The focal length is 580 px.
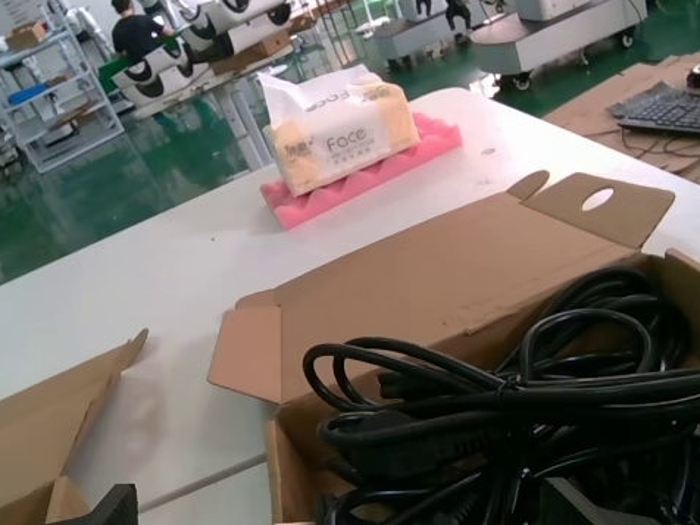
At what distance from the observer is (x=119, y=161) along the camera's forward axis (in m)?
4.391

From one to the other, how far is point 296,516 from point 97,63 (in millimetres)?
5636

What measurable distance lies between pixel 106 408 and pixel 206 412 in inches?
4.37

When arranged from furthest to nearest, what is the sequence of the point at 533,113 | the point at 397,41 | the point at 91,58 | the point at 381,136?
1. the point at 91,58
2. the point at 397,41
3. the point at 533,113
4. the point at 381,136

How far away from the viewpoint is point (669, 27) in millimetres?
2370

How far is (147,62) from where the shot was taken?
5.857 ft

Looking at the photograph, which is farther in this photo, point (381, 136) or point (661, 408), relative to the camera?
point (381, 136)

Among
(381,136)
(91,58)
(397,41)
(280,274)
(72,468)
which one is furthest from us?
(91,58)

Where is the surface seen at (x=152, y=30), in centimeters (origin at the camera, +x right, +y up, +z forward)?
(-158.4, 186.1, 449.5)

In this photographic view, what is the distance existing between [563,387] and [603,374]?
0.310 feet

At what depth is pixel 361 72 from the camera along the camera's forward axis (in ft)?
2.262

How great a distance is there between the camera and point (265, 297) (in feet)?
1.720

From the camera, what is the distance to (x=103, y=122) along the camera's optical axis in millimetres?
5019

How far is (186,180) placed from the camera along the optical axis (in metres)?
3.358

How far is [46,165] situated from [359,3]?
10.274 ft

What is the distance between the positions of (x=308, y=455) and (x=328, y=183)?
0.357 meters

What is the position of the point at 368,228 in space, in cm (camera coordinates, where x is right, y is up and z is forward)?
(1.8, 3.4, 57.7)

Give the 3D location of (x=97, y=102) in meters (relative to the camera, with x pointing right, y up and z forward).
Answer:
(-2.194, 1.395, 4.865)

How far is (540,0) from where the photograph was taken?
226.8cm

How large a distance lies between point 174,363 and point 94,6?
5.706 m

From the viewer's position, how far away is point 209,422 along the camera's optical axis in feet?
1.376

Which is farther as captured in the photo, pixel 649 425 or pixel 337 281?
pixel 337 281
